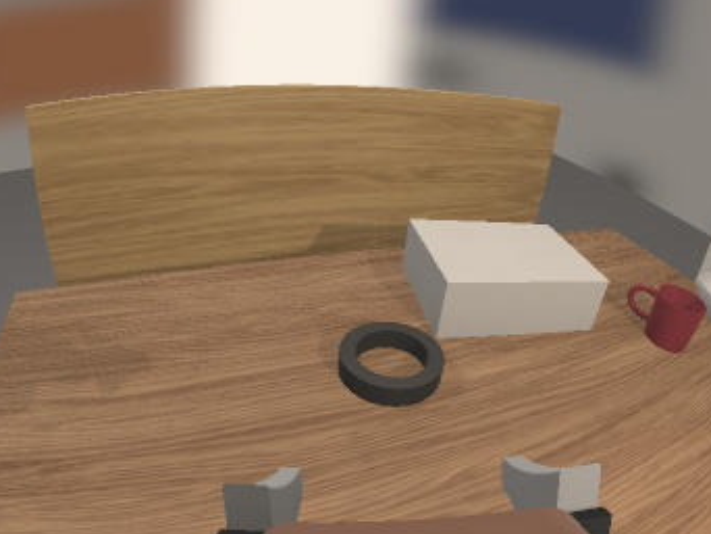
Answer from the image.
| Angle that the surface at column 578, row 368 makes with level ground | 0° |
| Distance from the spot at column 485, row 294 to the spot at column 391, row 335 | 116 mm |
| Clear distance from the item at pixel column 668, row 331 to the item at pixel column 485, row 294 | 78 mm |
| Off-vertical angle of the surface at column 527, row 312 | 0° |
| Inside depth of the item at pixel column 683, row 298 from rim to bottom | 61 mm |
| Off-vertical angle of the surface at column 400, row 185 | 0° |
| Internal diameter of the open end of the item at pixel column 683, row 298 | 74 mm |
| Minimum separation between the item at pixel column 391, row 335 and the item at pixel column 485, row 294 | 28 mm |
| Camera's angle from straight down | 61° |
